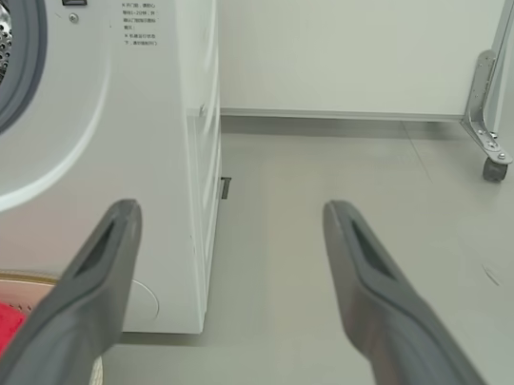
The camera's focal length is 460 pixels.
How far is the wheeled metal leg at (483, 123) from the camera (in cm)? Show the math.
Real size ≈ 27.5 cm
Opposite edges: (475, 64), (491, 180)
Size in pixels = √((491 − 475)² + (180 − 64)²) = 117 px
Depth = focal length × real size ÷ size in pixels = 460 × 27.5 ÷ 117 = 108.1 cm
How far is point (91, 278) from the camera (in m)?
0.09
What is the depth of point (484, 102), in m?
1.09
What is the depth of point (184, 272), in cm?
58.9
